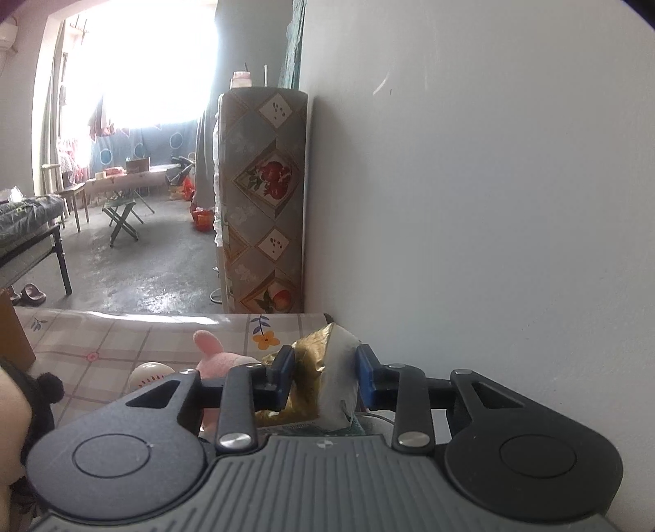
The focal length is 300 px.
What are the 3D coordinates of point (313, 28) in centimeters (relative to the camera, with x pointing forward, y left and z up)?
(63.1, 3.8, 68.4)

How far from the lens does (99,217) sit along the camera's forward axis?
242.6 centimetres

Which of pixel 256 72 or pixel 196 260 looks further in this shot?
pixel 256 72

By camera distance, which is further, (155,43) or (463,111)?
(155,43)

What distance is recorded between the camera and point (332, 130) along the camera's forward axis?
41.7 centimetres

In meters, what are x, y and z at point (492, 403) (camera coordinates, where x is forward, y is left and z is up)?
(0.072, -0.046, -0.035)

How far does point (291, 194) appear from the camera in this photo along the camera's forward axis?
0.63 m

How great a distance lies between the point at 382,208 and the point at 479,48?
6.05 inches

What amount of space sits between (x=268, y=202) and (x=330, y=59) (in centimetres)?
31.0

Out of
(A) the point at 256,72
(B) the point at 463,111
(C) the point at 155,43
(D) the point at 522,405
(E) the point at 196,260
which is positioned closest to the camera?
(D) the point at 522,405

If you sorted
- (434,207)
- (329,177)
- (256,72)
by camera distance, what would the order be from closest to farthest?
(434,207) → (329,177) → (256,72)

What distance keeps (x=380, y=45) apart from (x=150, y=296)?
1379mm

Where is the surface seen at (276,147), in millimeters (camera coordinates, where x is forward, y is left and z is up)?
(567, 100, 259)

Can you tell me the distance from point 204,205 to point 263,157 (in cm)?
194.3

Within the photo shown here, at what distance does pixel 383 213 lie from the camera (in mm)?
241

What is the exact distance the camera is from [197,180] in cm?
222.6

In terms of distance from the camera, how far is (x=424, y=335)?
0.582 ft

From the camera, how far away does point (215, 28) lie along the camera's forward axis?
5.710 ft

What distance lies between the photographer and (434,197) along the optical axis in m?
0.17

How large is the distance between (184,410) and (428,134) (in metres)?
0.18

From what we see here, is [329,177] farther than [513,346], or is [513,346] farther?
[329,177]

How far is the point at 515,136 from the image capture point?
3.79 inches

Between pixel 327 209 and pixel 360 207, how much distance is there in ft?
0.51
